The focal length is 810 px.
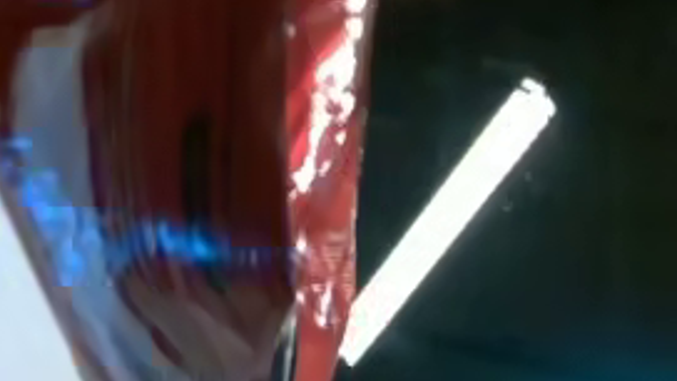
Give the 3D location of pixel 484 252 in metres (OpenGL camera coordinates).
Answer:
(0.071, -0.032, -0.415)

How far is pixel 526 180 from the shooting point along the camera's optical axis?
431mm

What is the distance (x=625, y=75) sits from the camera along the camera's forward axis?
470 millimetres

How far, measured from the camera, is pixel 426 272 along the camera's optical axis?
395 millimetres

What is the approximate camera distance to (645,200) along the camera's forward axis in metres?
0.48

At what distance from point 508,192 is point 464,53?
7.4 cm

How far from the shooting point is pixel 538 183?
436 millimetres

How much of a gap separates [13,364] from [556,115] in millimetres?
305

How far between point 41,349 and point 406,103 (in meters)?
0.21

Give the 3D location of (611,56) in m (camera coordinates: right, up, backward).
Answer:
(0.143, 0.071, -0.464)

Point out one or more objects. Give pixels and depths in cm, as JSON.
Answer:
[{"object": "dark glossy panel", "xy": [630, 307], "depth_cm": 47.6}]

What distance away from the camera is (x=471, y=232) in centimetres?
41.1

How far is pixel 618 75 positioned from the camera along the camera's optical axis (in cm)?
46.8

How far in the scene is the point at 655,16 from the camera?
19.08 inches
